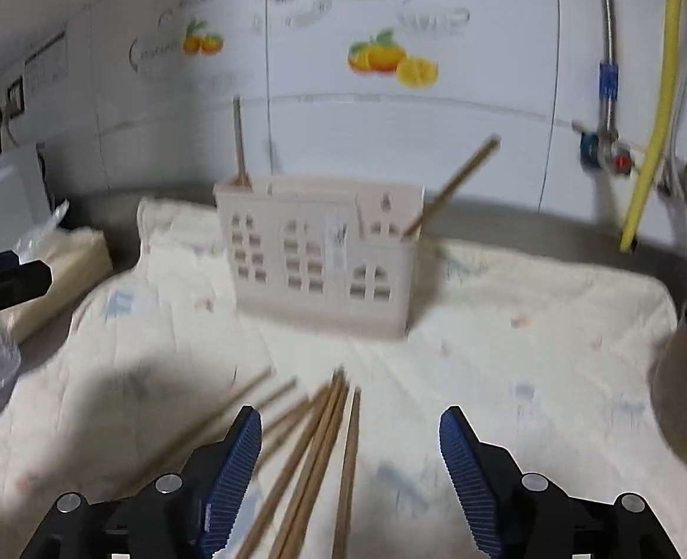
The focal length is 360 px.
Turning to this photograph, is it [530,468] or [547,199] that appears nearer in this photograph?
[530,468]

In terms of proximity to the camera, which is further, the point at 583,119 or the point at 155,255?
the point at 155,255

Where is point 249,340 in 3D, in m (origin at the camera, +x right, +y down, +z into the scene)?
(-0.094, 0.060, 0.352)

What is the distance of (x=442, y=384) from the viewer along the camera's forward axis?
0.29 meters

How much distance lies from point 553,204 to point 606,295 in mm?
127

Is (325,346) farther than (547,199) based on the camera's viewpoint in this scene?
No

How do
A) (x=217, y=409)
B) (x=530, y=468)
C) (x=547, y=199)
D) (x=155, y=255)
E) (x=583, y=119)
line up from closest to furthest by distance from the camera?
(x=530, y=468) < (x=217, y=409) < (x=583, y=119) < (x=547, y=199) < (x=155, y=255)

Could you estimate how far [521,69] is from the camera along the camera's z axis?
0.31 metres

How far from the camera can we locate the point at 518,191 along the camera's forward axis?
37.7cm

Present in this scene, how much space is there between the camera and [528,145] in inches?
13.72

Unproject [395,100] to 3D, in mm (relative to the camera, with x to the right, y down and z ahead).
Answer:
(57, -201, 367)

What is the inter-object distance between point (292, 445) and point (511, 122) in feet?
1.25

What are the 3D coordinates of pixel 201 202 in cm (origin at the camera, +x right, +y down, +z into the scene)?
(-19.0, -10.7, 45.7)

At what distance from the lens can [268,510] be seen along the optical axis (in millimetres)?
194

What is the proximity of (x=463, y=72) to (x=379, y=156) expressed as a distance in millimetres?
141

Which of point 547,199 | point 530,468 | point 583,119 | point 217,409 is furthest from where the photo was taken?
point 547,199

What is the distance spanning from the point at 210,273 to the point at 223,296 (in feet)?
0.18

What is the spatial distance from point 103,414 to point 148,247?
295 mm

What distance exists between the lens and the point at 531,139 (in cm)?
34.5

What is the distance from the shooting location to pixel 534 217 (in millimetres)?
364

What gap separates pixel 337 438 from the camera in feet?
0.82

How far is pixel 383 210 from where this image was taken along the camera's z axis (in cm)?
34.3

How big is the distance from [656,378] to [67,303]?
75.8 cm
